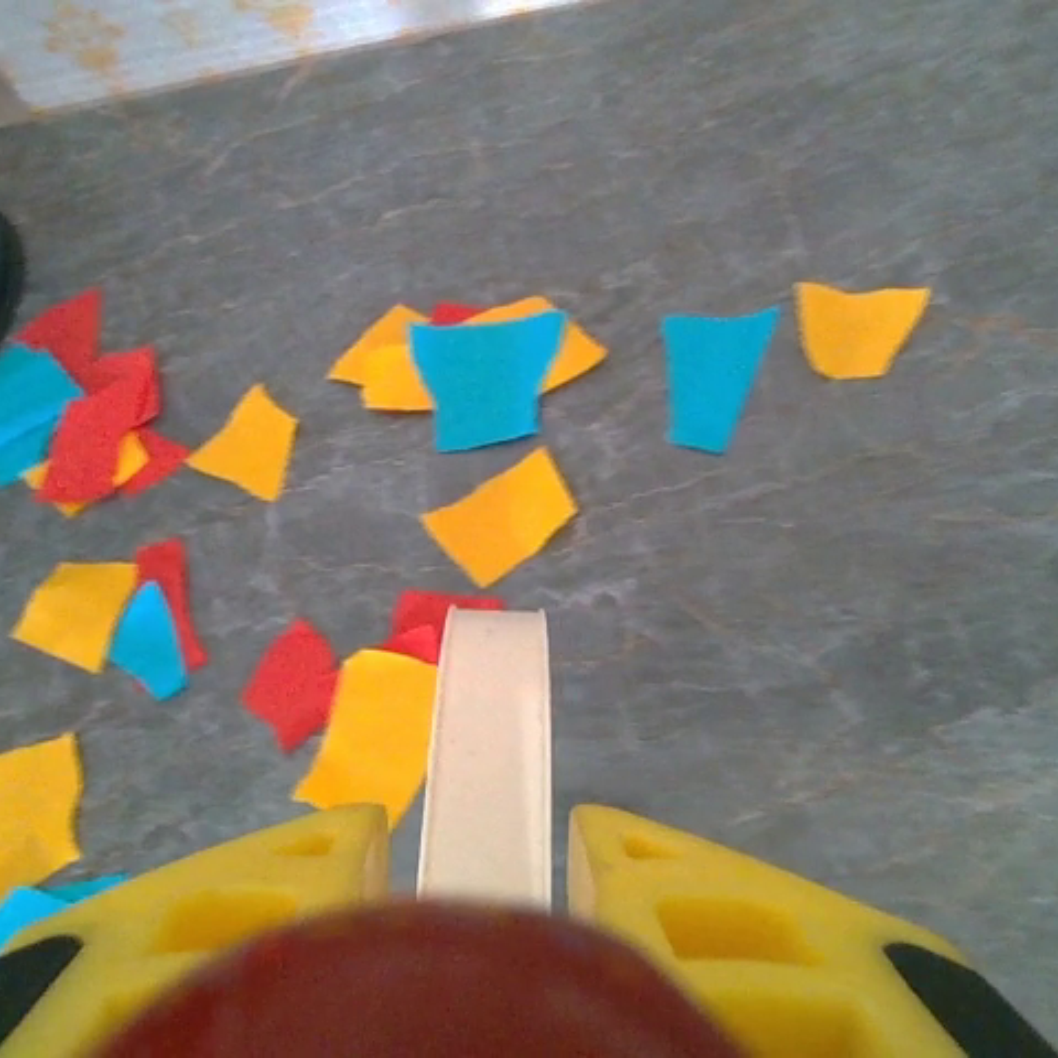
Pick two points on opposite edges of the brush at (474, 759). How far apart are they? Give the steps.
Real size ≈ 2.2 cm
Endpoints: (428, 759), (549, 759)
Size in the image = 549 - 428 = 121 px
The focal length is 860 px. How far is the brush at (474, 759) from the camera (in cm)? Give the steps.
Depth = focal length * real size / size in the image = 860 * 2.2 / 121 = 15.6 cm
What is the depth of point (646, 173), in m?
0.417
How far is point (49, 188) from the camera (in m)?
0.550
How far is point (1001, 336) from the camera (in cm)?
32.6
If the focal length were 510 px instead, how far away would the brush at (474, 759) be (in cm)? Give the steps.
Depth = focal length * real size / size in the image = 510 * 2.2 / 121 = 9.3 cm
